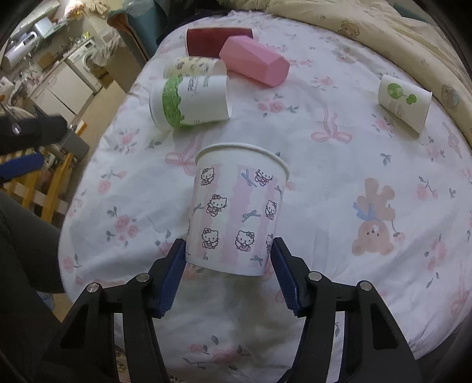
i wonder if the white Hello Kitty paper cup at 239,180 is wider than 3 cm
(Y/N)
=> Y.
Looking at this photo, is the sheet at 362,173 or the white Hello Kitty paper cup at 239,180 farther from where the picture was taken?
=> The sheet.
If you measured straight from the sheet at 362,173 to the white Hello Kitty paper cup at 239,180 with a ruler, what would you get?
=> About 13.6 cm.
